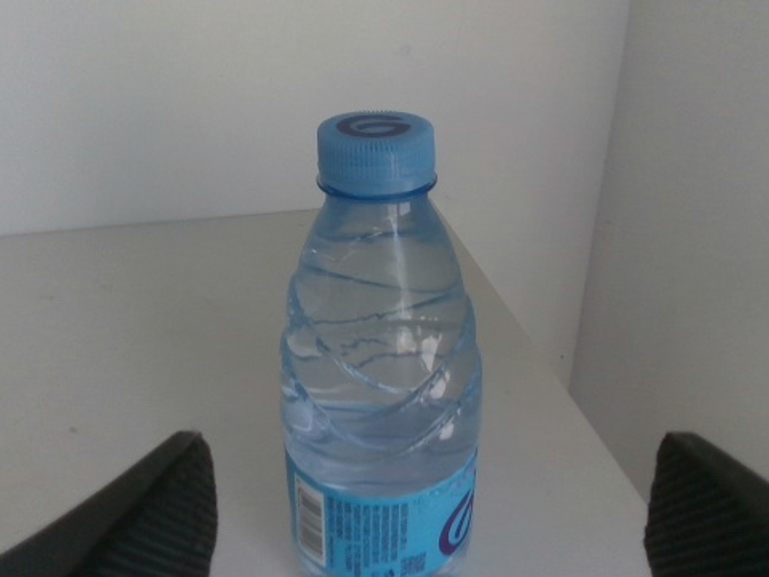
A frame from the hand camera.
Tearing strips off a print of this image starting at its bottom, which of the ribbed blue cap seen at column 375, row 145 or the bottle seen at column 380, row 350 is torn away first? The bottle
Tearing strips off a print of this image starting at its top, which of the bottle seen at column 380, row 350 or the ribbed blue cap seen at column 375, row 145 is torn away first? The ribbed blue cap
